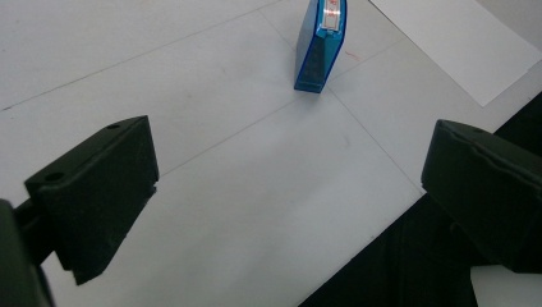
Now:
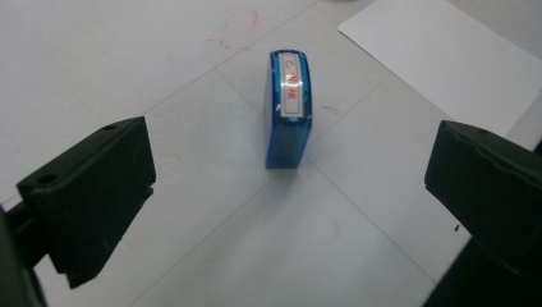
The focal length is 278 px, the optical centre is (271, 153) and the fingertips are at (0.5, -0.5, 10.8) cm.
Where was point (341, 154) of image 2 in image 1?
[357, 89]
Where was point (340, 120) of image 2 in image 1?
[359, 65]
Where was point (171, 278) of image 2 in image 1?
[209, 155]
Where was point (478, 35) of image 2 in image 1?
[486, 20]
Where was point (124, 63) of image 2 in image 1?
out of view
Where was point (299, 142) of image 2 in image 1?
[327, 63]
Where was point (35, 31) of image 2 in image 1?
out of view
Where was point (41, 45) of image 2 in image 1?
out of view
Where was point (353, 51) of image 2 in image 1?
[376, 15]
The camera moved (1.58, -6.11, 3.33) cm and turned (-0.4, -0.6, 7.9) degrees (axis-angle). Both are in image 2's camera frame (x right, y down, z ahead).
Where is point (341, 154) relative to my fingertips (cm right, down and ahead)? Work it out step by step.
Match in image 1: (357, 89)
Lens distortion: small
Without the rotation = (357, 89) rotated by (0.4, 0.6, -7.9) degrees = (351, 75)
Shift in y = 75 - 154 = -79 px
Pixels from centre = 75 - 153 = -78 px
Depth = (focal length * move down - pixels from centre * move ahead) / shift = (278 * (-6.11) - (-78) * 3.33) / (-79) = (-1698.58 - (-259.74)) / (-79) = -1438.84 / (-79) = 18.2 cm
Right of the camera = (x - centre x) * depth / focal length = (341 - 271) * 18.2 / 278 = 4.6 cm
Down from the camera = (y - centre y) * depth / focal length = (154 - 153) * 18.2 / 278 = 0.1 cm
From the fingertips = (right, down, depth) - fingertips = (4.6, 0.1, 18.2) - (0.5, -0.5, 10.8) = (4.1, 0.6, 7.4) cm
Would the fingertips close on that exact spot? no
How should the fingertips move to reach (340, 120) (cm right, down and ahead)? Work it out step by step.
Match in image 1: (359, 65)
Lens distortion: small
Without the rotation = (359, 65) rotated by (0.4, 0.6, -7.9) degrees = (349, 51)
Shift in y = 51 - 120 = -69 px
Pixels from centre = 51 - 153 = -102 px
Depth = (focal length * move down - pixels from centre * move ahead) / shift = (278 * (-6.11) - (-102) * 3.33) / (-69) = (-1698.58 - (-339.66)) / (-69) = -1358.92 / (-69) = 19.7 cm
Right of the camera = (x - centre x) * depth / focal length = (340 - 271) * 19.7 / 278 = 4.9 cm
Down from the camera = (y - centre y) * depth / focal length = (120 - 153) * 19.7 / 278 = -2.3 cm
From the fingertips = (right, down, depth) - fingertips = (4.9, -2.3, 19.7) - (0.5, -0.5, 10.8) = (4.4, -1.8, 8.9) cm
Would the fingertips close on that exact spot? no
